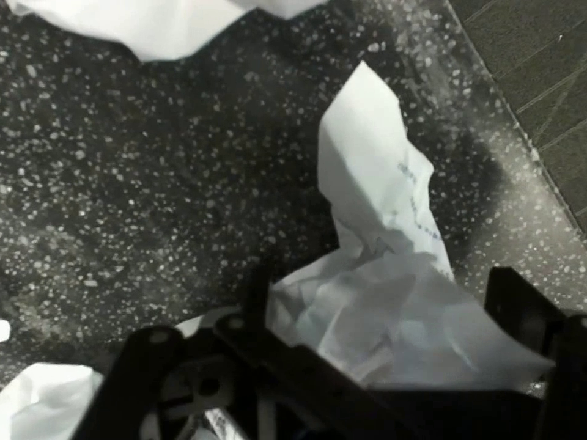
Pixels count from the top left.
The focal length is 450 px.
Q1. How much extra distance from the camera does the spot at pixel (200, 282) have compared with the spot at pixel (112, 98)? Use inches. Answer in JSON.
A1. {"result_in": 1.1}

Q2. How much extra distance from the camera does the spot at pixel (565, 146) have compared with the spot at pixel (551, 226)? Use inches. Answer in JSON.
A2. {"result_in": 33.0}

Q3. Estimate the distance from the camera to the spot at pixel (391, 152). Use inches. Answer in JSON.
A3. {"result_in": 6.2}

Q4. Could you estimate how far the spot at pixel (83, 172) is from the camera? Use inches. Answer in JSON.
A4. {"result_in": 6.7}

Q5. distance camera the spot at pixel (335, 123)
Use inches. Answer in JSON.
A5. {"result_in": 6.1}

